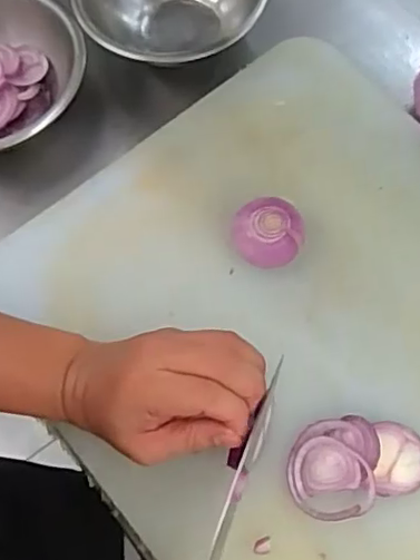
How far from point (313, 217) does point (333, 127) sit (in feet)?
0.254

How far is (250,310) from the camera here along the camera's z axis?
439mm

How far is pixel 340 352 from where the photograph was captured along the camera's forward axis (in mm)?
418

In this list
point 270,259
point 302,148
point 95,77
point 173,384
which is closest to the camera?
point 173,384

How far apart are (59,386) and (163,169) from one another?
18.6cm

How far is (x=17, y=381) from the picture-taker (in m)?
0.380

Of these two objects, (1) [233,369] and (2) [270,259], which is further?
(2) [270,259]

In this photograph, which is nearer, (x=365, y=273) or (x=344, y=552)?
(x=344, y=552)

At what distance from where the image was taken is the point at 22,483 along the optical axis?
634 mm

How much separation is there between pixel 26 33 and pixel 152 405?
0.365m

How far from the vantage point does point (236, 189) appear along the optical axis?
0.474 meters

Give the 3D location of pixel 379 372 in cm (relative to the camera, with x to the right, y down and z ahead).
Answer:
(11.4, 6.2, 41.0)

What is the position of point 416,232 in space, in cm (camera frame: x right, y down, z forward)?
(15.1, -3.5, 44.8)

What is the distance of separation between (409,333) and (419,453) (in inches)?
3.24

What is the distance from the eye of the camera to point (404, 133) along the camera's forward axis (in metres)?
0.469

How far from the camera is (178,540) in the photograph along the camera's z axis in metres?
0.399

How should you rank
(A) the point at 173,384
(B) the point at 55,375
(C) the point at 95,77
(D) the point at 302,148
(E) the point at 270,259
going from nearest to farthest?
(A) the point at 173,384 → (B) the point at 55,375 → (E) the point at 270,259 → (D) the point at 302,148 → (C) the point at 95,77

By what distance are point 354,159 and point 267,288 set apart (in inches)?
4.80

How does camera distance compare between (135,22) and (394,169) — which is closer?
(394,169)

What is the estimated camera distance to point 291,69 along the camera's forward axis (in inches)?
19.96

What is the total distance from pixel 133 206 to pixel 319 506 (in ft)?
0.824

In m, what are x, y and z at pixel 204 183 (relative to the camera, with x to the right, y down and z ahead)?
(-0.002, -0.071, 0.479)

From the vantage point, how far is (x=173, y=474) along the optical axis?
40.9 cm
